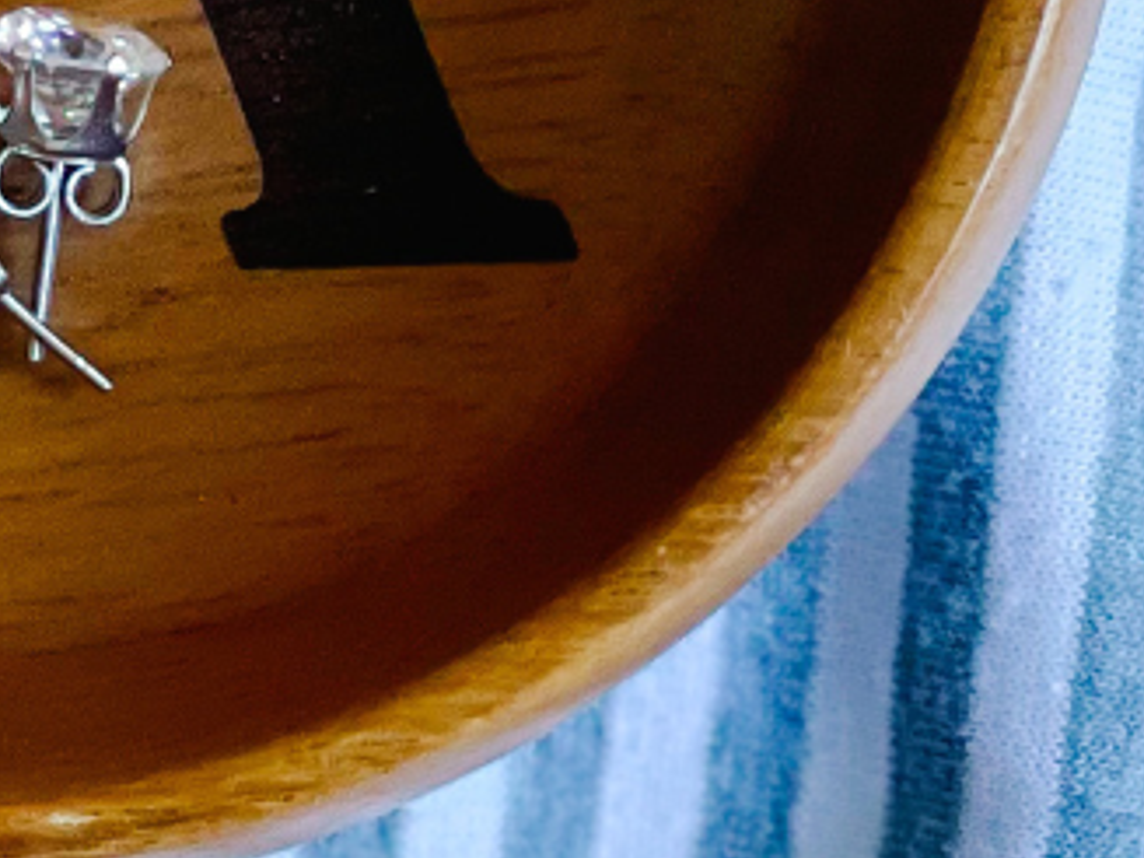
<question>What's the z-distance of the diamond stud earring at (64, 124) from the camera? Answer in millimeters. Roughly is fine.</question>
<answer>214 millimeters</answer>
